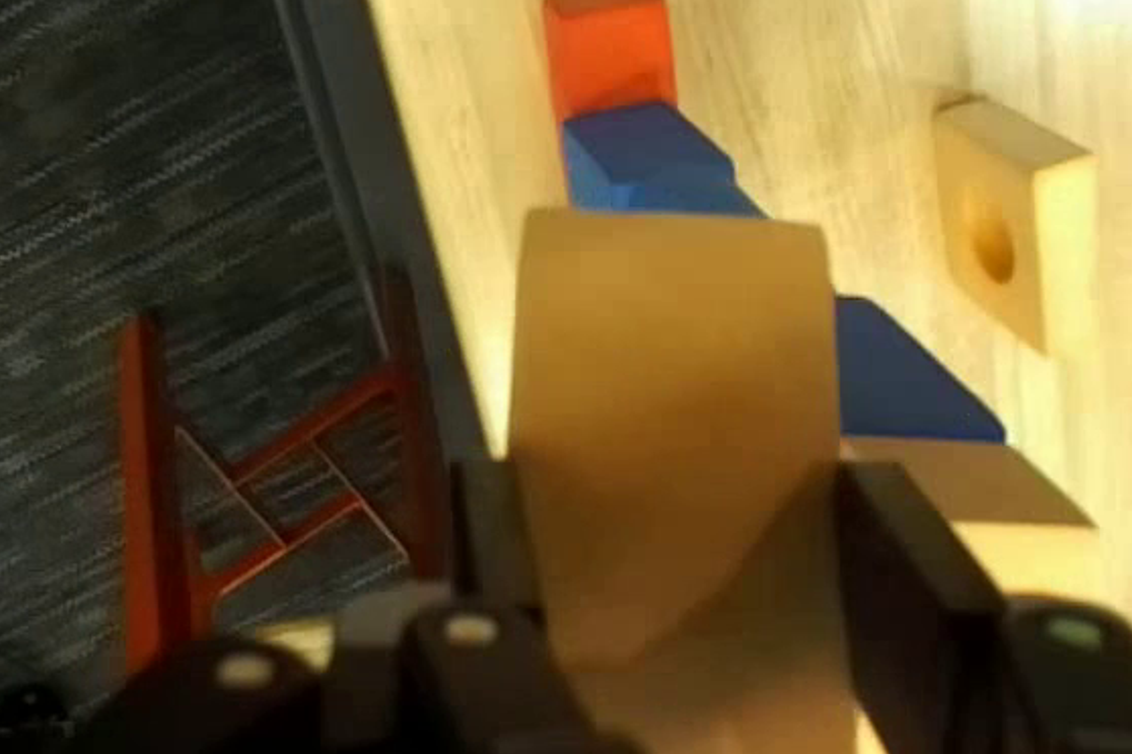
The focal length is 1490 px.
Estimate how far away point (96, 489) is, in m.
1.654
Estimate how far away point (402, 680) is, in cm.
12.1
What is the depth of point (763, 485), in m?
0.168
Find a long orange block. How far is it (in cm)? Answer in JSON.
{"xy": [611, 69], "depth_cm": 50.0}
